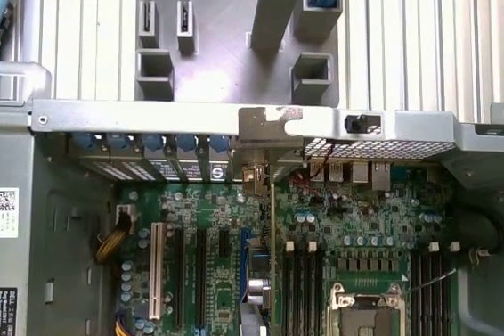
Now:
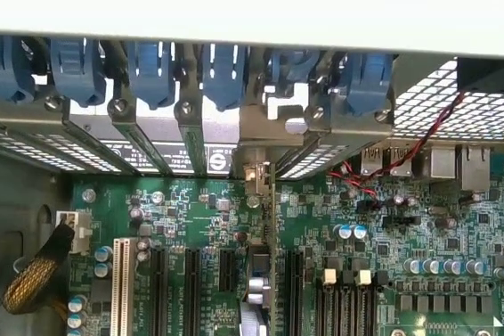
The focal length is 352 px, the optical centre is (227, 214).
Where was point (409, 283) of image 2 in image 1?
[345, 252]
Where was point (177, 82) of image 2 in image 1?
[197, 138]
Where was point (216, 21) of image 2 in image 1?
[215, 127]
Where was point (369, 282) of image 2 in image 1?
[315, 249]
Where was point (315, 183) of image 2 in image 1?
[282, 186]
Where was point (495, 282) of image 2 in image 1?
[403, 251]
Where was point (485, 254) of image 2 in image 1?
[396, 233]
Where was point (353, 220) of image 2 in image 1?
[307, 210]
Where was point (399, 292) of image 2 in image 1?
[338, 258]
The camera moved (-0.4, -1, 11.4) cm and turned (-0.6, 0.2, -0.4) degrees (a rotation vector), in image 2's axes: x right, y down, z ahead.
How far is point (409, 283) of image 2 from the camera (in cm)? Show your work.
In image 1: (345, 252)
Lens distortion: small
With the camera's turn undone = (345, 252) rotated by (0.6, -0.2, 0.4) degrees = (343, 249)
Disparity in x = 343 - 409 = -66 px
Pixels from centre = 343 - 227 = 116 px
Depth = (focal length * move right - pixels from centre * move ahead) / disparity = (352 * (-0.4) - 116 * 11.4) / (-66) = (-140.8 - 1322.4) / (-66) = -1463.2 / (-66) = 22.2 cm
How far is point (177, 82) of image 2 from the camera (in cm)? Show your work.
In image 1: (197, 138)
Lens distortion: small
With the camera's turn undone = (197, 138) rotated by (0.6, -0.2, 0.4) degrees = (196, 134)
Disparity in y = 134 - 82 = 52 px
Pixels from centre = 134 - 214 = -80 px
Depth = (focal length * move down - pixels from centre * move ahead) / disparity = (352 * (-1) - (-80) * 11.4) / 52 = (-352 - (-912)) / 52 = 560 / 52 = 10.8 cm
